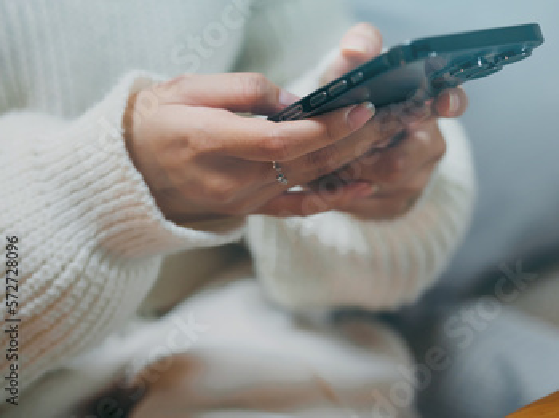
real length of the smartphone at 422,69: 14 cm
distance camera to the smartphone at 422,69: 50 cm
